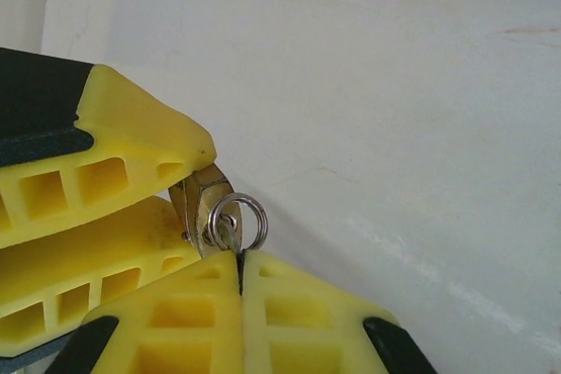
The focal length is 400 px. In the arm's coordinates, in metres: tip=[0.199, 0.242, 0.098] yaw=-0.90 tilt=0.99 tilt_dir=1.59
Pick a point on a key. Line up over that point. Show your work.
Key: pixel (230, 238)
Where the gripper would land: (419, 231)
Gap right in the image ≈ -0.005 m
Gap up in the image ≈ 0.007 m
Image right, in the arm's axes = (cos(yaw), sin(yaw)) = (cos(-0.90), sin(-0.90)) = (0.622, -0.783)
Image up, in the arm's axes = (-sin(yaw), cos(yaw)) = (0.783, 0.622)
Move = gap right * image right + gap up * image up = -0.005 * (0.622, -0.783) + 0.007 * (0.783, 0.622) = (0.002, 0.008) m
Target = tip + move = (0.199, 0.242) + (0.002, 0.008) = (0.201, 0.250) m
Distance to move = sqrt(0.002^2 + 0.008^2) = 0.008 m
Lined up before the move (within 0.02 m)? 0.008 < 0.02, so yes
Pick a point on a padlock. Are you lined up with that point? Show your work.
Padlock: pixel (200, 195)
Where the gripper would land: (419, 231)
Gap right in the image ≈ -0.006 m
Gap up in the image ≈ 0.018 m
Image right, in the arm's axes = (cos(yaw), sin(yaw)) = (cos(-0.90), sin(-0.90)) = (0.622, -0.783)
Image up, in the arm's axes = (-sin(yaw), cos(yaw)) = (0.783, 0.622)
Move = gap right * image right + gap up * image up = -0.006 * (0.622, -0.783) + 0.018 * (0.783, 0.622) = (0.010, 0.016) m
Target = tip + move = (0.199, 0.242) + (0.010, 0.016) = (0.209, 0.258) m
Distance to move = sqrt(0.010^2 + 0.016^2) = 0.019 m
Lined up (within 0.02 m)? 0.019 < 0.02, so yes
